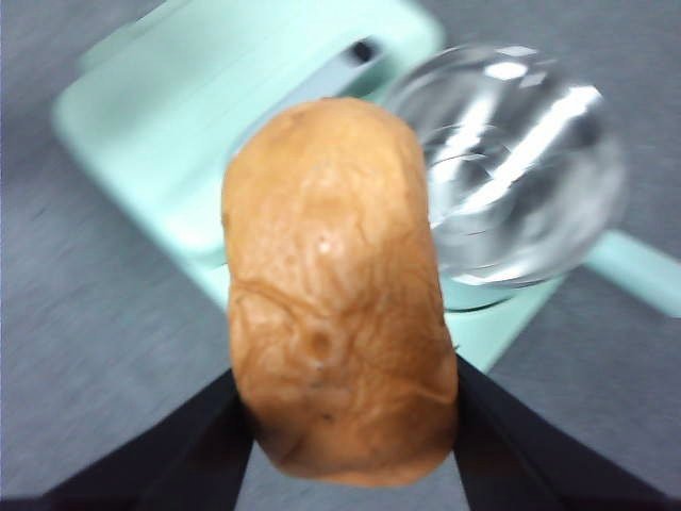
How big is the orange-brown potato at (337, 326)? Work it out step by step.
True size ≈ 8.5 cm
Endpoints: (301, 103), (364, 486)
Size in the image = √((364 - 301)² + (486 - 103)²) = 388 px
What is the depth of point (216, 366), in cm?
37.5
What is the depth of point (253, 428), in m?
0.101
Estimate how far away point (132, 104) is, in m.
0.335
